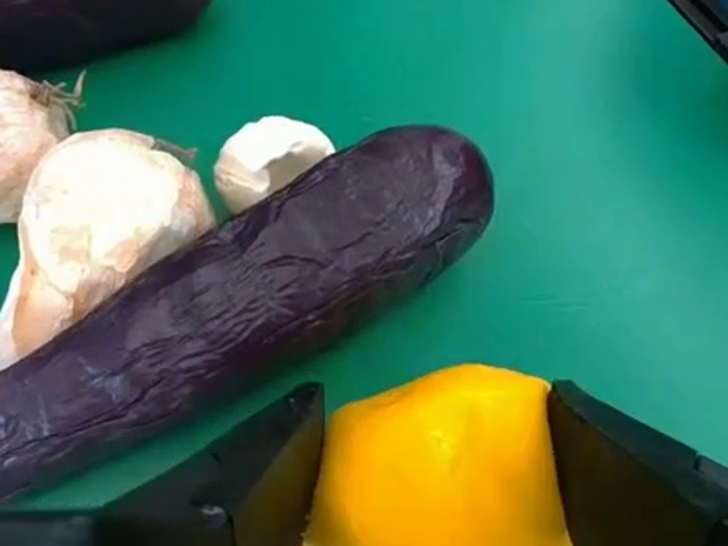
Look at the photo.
Query: In standard image coordinates, where y grows downward, which of the purple eggplant near (x=210, y=308) or the yellow lemon near (x=432, y=475) has the larger y value? Format: JSON
Result: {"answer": "the yellow lemon"}
Query: Seen from the wrist camera, if the arm fetches the purple eggplant near (x=210, y=308) and brings it back to the gripper's starting point, is the trip back a move to the left? Format: JSON
Result: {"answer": "no"}
Query: If the yellow lemon near (x=432, y=475) were pushed straight away from the purple eggplant near (x=210, y=308), which way would it move from the camera's view, left or right? Format: JSON
Result: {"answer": "right"}
